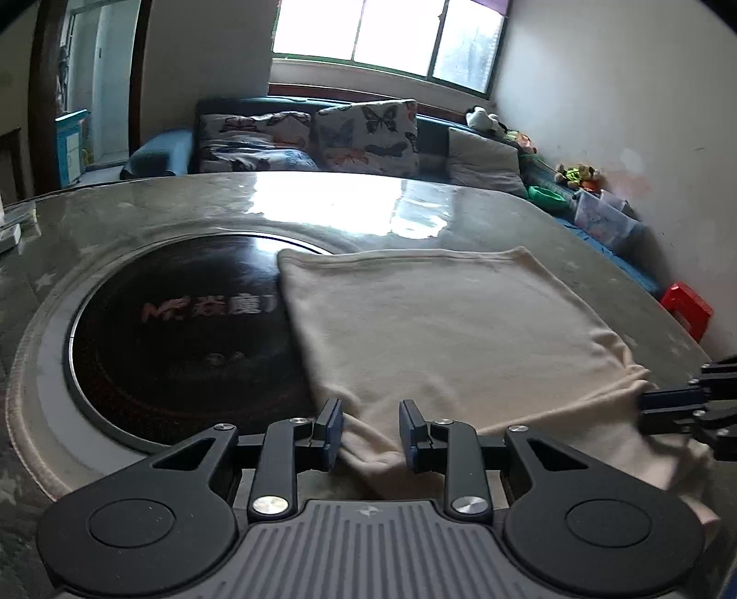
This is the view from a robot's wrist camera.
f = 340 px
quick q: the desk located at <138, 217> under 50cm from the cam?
yes
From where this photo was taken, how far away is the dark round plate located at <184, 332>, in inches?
I'd estimate 8.0in.
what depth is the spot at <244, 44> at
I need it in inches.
52.9in.
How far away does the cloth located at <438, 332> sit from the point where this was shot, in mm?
Maybe 232mm.
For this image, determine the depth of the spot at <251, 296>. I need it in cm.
The camera is 24.3cm from the spot at <251, 296>.
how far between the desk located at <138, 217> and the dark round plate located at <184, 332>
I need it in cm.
21.9cm
